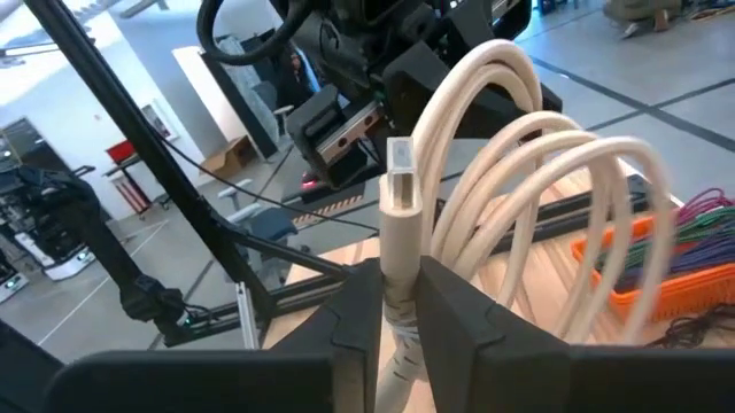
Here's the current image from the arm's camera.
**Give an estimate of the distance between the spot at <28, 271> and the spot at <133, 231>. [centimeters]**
120.9 centimeters

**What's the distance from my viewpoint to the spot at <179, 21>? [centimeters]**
515.3 centimeters

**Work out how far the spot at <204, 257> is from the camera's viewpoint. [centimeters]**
337.0 centimeters

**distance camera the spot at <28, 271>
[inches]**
178.2 inches

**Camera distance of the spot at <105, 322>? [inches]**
115.2 inches

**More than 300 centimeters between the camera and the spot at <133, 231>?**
Yes

